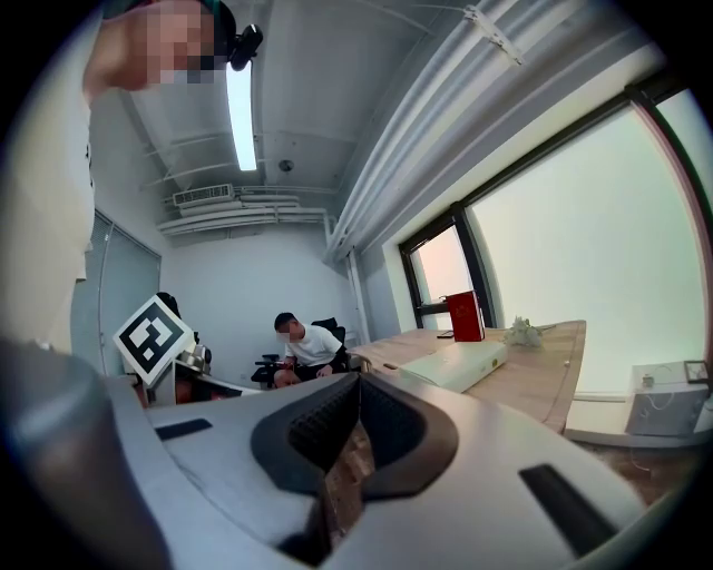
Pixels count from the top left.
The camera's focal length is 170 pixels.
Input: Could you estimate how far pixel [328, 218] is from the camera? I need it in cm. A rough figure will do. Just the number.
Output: 258
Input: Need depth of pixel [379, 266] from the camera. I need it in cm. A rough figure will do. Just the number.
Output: 223
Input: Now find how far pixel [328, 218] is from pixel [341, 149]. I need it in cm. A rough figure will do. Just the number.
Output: 108
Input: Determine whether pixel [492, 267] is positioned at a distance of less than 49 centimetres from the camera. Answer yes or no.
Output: no
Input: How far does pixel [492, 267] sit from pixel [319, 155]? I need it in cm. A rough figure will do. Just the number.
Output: 264
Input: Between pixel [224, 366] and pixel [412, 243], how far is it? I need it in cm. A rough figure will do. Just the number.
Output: 322
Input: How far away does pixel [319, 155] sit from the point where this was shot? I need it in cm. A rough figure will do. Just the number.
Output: 210
